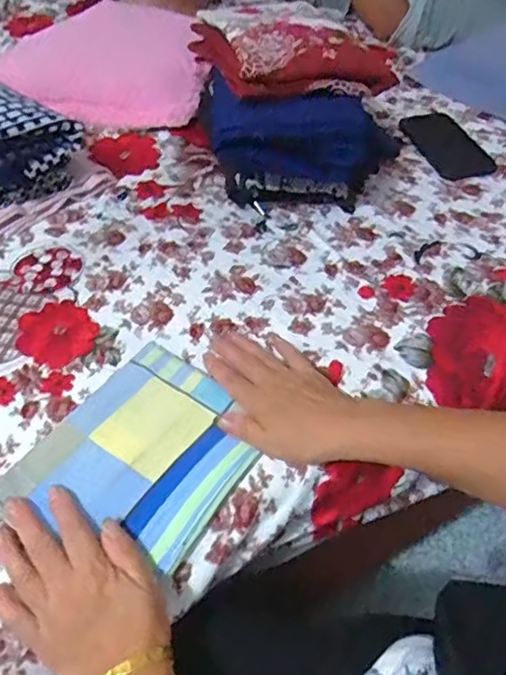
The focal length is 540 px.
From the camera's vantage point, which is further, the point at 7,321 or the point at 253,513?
the point at 7,321

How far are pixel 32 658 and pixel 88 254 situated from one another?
1.304ft

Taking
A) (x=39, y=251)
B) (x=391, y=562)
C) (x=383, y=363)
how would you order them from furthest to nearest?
(x=391, y=562), (x=39, y=251), (x=383, y=363)

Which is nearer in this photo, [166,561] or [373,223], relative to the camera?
[166,561]

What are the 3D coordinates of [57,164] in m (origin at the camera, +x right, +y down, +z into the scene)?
(-0.233, -0.206, 0.644)

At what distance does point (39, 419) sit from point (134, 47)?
26.65 inches

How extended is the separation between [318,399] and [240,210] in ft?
1.073

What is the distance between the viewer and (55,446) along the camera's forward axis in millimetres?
437

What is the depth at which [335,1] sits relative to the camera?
1.055m

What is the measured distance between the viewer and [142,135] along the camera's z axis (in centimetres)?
78.5

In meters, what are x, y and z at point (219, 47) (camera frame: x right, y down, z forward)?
(-0.037, -0.324, 0.606)

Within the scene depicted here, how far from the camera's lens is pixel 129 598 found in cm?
36.7

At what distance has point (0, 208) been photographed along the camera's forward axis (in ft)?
2.091

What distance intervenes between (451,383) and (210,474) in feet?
0.776

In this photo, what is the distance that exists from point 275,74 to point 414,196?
23.6 cm

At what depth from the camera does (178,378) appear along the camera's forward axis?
486 millimetres

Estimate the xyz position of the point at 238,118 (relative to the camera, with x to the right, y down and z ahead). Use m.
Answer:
(-0.015, -0.233, 0.577)

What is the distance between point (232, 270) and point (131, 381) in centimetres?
18.1

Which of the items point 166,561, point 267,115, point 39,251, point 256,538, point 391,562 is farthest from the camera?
point 391,562

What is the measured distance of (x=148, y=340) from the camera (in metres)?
0.531

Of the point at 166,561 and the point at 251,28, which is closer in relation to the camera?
the point at 166,561

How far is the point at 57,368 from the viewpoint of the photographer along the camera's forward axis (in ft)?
1.652

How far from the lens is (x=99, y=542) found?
15.26 inches
